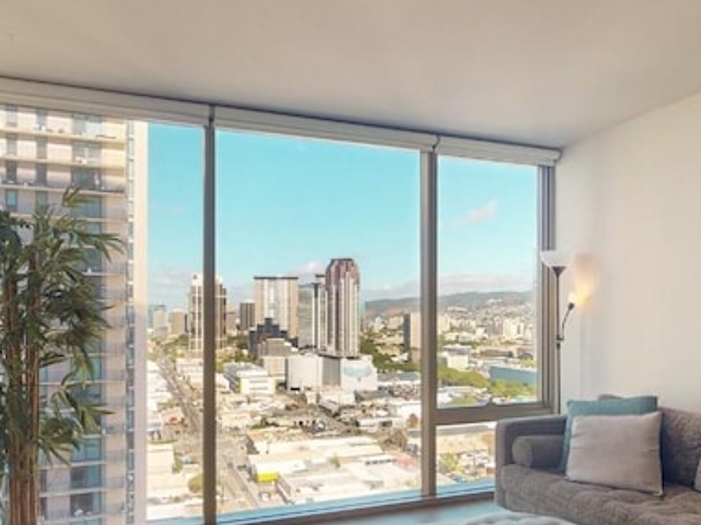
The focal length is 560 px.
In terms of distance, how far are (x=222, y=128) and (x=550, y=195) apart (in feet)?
8.59

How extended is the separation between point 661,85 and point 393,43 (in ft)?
5.47

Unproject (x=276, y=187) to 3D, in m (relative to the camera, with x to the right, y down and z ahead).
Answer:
(-0.49, -0.48, 3.84)

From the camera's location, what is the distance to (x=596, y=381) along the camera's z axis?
13.3 feet

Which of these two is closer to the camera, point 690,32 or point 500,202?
point 690,32

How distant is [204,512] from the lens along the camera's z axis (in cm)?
341

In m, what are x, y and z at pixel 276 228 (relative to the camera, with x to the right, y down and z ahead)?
(-0.49, -0.21, 3.80)

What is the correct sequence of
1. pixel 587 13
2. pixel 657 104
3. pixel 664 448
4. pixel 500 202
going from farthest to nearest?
1. pixel 500 202
2. pixel 657 104
3. pixel 664 448
4. pixel 587 13

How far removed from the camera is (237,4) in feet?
8.23

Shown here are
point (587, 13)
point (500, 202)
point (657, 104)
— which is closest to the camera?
point (587, 13)

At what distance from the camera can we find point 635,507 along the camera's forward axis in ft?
8.31

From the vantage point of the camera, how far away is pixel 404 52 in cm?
291

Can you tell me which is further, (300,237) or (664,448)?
(300,237)

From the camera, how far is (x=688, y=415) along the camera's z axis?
304 cm

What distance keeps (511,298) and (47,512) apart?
11.5 feet

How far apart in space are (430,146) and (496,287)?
122 centimetres

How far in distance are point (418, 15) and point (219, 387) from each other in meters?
2.41

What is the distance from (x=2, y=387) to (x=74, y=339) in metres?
0.35

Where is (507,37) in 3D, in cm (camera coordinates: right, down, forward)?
(74, -104, 274)

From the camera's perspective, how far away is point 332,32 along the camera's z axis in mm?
2720

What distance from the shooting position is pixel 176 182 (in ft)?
11.9

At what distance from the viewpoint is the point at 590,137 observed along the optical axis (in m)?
4.25

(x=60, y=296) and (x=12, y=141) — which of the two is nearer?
(x=60, y=296)
